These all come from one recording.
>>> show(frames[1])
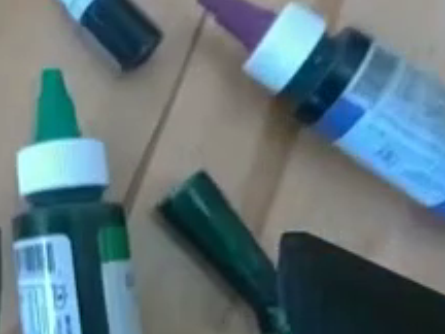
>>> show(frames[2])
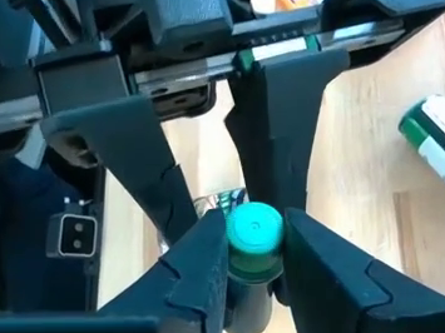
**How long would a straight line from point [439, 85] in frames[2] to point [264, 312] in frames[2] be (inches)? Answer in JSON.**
{"result_in": 9.3}

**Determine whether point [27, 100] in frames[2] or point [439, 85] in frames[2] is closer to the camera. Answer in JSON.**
{"result": "point [27, 100] in frames[2]"}

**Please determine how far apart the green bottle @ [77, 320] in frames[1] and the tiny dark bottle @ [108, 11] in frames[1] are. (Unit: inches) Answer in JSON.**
{"result_in": 3.9}

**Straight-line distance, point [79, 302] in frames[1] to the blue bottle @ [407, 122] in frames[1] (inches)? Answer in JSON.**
{"result_in": 4.3}

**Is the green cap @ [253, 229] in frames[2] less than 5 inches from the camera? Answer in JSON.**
{"result": true}

